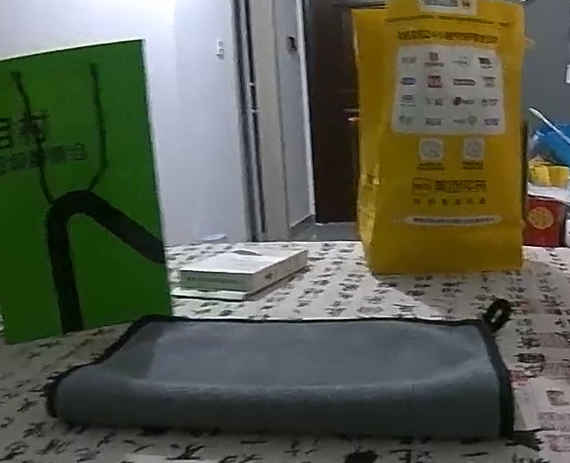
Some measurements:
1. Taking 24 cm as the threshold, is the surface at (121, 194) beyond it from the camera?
yes
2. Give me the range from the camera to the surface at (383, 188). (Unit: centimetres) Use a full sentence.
In camera coordinates, the surface at (383, 188) has a depth of 68.1 cm.
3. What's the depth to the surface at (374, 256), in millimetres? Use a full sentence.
The surface at (374, 256) sits 706 mm from the camera.
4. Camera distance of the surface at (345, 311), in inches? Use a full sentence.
Along the camera's viewing axis, the surface at (345, 311) is 22.9 in out.
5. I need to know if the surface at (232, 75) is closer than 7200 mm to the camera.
yes
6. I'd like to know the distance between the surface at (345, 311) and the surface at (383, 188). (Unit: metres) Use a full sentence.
A straight line from the surface at (345, 311) to the surface at (383, 188) would be 0.164 m long.
